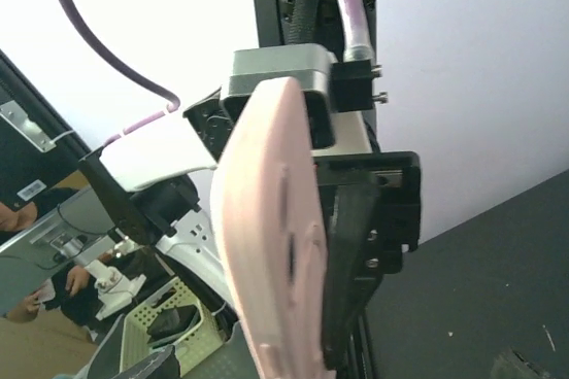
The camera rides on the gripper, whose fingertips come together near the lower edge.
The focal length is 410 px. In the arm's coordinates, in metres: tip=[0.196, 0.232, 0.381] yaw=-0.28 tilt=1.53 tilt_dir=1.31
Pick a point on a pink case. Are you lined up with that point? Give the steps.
Pink case: pixel (266, 216)
Going straight down, the gripper lands: below the image
Gap right in the image ≈ 0.003 m
Gap up in the image ≈ 0.012 m
Image right, in the arm's axes = (cos(yaw), sin(yaw)) = (cos(-0.28), sin(-0.28)) = (0.961, -0.276)
Image up, in the arm's axes = (-sin(yaw), cos(yaw)) = (0.276, 0.961)
Move = gap right · image right + gap up · image up = 0.003 · (0.961, -0.276) + 0.012 · (0.276, 0.961) = (0.006, 0.011) m
Target = tip + move = (0.196, 0.232) + (0.006, 0.011) = (0.202, 0.243) m
Distance to move = √(0.006² + 0.011²) = 0.013 m
Lined up (within 0.02 m)? 0.013 < 0.02, so yes
